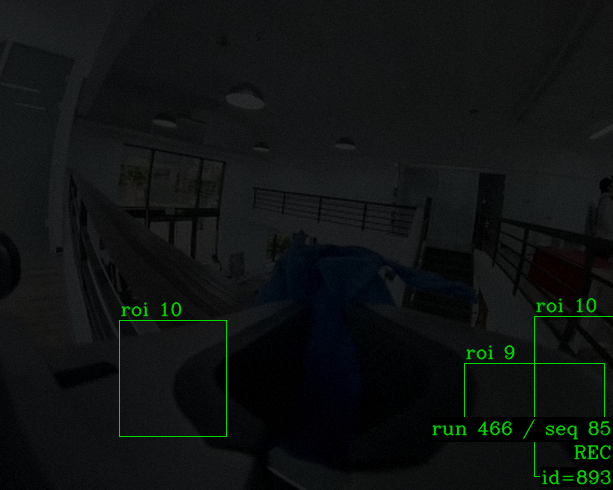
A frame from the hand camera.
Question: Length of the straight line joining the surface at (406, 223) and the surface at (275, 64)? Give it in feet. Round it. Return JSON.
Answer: {"estimate_ft": 17}

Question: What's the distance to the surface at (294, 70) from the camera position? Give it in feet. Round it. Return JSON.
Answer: {"estimate_ft": 12}

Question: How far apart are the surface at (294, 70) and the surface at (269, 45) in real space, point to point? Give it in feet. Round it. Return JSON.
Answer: {"estimate_ft": 3}

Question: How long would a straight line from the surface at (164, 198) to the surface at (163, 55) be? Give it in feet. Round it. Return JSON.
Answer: {"estimate_ft": 14}

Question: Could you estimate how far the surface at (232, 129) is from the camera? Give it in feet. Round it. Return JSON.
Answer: {"estimate_ft": 17}

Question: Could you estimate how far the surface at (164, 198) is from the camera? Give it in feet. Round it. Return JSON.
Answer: {"estimate_ft": 20}

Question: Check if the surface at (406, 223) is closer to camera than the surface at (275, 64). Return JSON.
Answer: {"estimate": false}

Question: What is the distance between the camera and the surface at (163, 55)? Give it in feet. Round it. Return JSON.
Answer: {"estimate_ft": 9}

